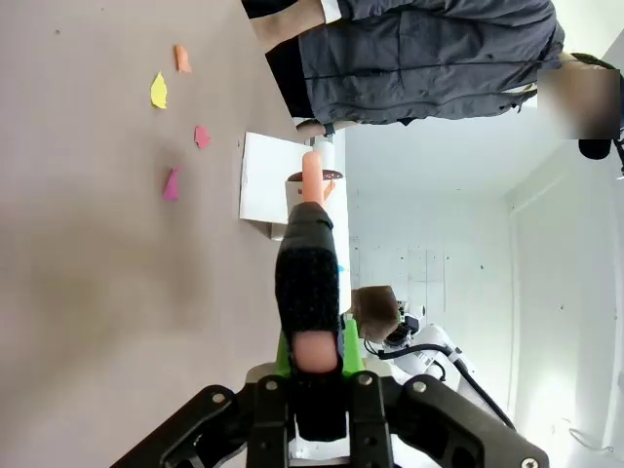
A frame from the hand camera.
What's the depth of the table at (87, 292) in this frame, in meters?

About 0.15 m.

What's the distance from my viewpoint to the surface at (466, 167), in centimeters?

Its depth is about 342 cm.

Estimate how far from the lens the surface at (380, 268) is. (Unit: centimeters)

The surface at (380, 268) sits about 401 cm away.

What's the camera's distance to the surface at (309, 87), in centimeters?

65 cm.

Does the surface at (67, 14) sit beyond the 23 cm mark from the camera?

No.

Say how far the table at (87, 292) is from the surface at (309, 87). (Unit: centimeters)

Around 62 cm.

